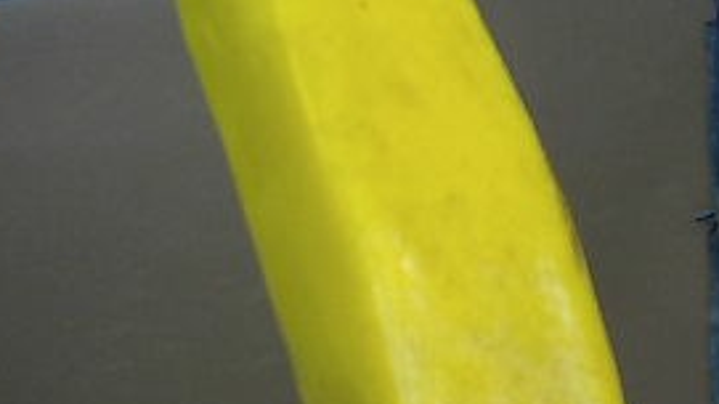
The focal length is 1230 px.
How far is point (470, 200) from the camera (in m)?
0.130
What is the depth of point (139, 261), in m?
0.530
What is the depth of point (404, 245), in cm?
12.5
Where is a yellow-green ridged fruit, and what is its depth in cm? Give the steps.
Pixel: (420, 253)
Endpoints: (267, 273), (562, 194)
Span in the image = √((562 - 267)² + (273 - 194)²) = 305 px
Actual span ≈ 3.4 cm
Depth = focal length × actual span / span in the image = 1230 × 3.4 / 305 = 13.7 cm
